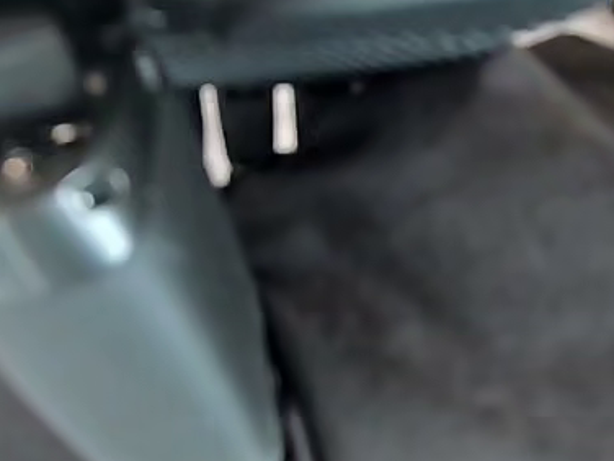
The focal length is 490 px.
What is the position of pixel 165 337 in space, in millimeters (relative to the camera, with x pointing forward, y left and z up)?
(78, 22, -16)

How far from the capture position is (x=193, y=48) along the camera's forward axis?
75 mm

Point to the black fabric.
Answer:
[500, 329]

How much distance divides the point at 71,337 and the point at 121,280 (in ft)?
0.043

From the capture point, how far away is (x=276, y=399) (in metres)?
0.116

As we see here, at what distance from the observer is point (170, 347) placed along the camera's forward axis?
79 millimetres

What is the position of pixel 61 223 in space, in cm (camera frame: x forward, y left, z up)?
(6.0, 3.0, 0.1)

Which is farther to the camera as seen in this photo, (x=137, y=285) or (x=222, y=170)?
(x=222, y=170)

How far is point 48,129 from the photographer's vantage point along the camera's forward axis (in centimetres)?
6.4

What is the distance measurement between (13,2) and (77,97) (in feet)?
0.043

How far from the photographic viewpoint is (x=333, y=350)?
0.395ft

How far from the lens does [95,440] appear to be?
91 mm

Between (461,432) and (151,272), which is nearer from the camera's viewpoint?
(151,272)

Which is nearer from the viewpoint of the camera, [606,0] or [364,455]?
[606,0]

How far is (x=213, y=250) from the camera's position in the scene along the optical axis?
0.083 metres

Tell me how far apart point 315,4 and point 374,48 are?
0.075 ft

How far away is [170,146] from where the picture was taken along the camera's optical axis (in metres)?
0.074
